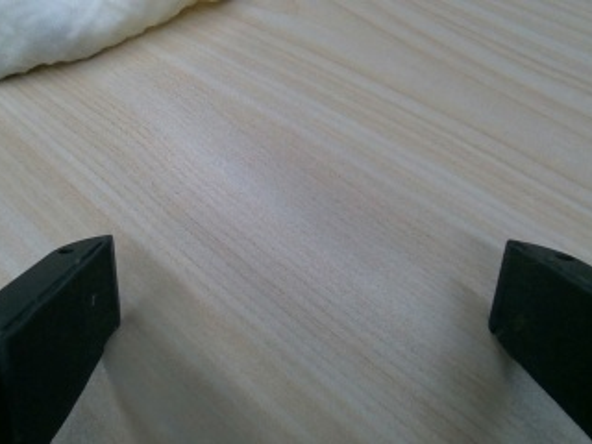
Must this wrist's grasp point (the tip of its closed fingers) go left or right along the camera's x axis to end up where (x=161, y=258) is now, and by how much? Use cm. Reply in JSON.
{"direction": "left", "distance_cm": 3.5}

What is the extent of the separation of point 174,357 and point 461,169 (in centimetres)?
9.6

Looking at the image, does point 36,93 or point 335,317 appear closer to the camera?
point 335,317

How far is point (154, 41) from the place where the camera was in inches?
5.55

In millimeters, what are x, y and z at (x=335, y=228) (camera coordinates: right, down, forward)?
(11, 2, 111)

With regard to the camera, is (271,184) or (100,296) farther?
(271,184)

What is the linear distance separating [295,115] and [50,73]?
0.281 ft

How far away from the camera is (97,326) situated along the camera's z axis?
70 millimetres

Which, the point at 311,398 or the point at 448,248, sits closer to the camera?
the point at 311,398

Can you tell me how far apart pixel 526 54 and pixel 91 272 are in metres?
0.16

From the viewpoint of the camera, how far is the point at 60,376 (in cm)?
5.8

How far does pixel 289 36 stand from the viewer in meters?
0.15

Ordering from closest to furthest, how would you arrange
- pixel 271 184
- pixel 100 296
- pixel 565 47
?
pixel 100 296 < pixel 271 184 < pixel 565 47

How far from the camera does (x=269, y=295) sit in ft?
0.33

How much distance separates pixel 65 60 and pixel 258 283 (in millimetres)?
105

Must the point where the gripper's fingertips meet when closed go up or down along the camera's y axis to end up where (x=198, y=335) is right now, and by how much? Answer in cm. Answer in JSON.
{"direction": "down", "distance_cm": 2.1}

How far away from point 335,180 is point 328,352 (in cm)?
4.9

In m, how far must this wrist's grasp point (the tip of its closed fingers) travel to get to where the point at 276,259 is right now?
0.009

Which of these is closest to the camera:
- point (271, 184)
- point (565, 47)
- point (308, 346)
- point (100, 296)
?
point (100, 296)

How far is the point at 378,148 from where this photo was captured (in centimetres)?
12.5

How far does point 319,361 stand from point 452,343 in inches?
1.27

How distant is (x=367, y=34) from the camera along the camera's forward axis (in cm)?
14.9

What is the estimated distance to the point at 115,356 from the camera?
3.60 inches

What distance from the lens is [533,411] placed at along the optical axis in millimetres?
93

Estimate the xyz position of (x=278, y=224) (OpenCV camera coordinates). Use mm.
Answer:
(-5, 1, 110)

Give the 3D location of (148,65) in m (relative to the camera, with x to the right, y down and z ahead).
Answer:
(-0.051, -0.054, 0.135)

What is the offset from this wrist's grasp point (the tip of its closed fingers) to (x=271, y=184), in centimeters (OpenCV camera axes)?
(-0.7, -1.7, 0.3)
